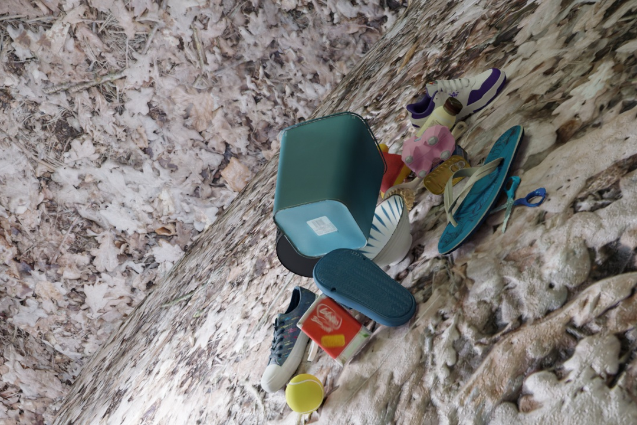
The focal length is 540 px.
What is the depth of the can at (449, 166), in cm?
110.3
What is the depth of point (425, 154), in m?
1.065
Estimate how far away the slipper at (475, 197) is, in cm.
95.1
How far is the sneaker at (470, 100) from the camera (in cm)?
126.2
